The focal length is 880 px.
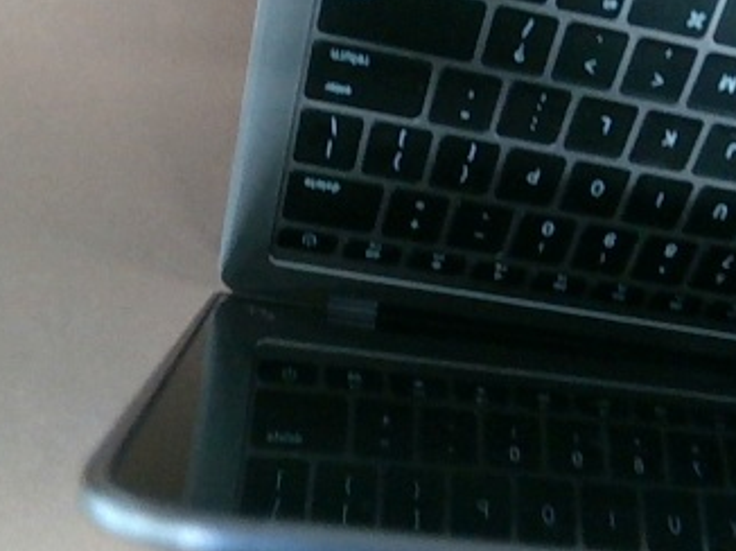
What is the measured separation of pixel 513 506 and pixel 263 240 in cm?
10.4

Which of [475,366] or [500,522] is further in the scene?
[475,366]

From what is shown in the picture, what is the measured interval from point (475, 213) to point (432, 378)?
0.156 ft

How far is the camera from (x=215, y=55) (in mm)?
224

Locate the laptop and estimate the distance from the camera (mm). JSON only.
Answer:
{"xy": [592, 118], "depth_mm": 231}

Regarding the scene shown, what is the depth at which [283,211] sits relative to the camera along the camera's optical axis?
244 mm

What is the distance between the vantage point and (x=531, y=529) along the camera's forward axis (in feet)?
0.600

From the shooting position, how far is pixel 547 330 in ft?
0.885

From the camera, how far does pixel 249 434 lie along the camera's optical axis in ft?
0.627

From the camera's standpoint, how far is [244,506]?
6.42 inches

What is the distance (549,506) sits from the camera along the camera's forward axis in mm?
192

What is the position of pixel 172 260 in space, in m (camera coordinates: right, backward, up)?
(-0.057, -0.258, 0.005)

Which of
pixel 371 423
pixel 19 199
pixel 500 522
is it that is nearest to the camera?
pixel 500 522

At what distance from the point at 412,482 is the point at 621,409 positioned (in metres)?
0.081

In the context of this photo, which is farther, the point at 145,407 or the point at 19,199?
the point at 19,199

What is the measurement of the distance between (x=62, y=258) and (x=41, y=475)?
0.089m

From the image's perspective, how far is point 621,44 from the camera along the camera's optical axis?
0.719 feet

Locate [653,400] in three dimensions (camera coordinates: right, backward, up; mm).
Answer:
(82, -253, -36)
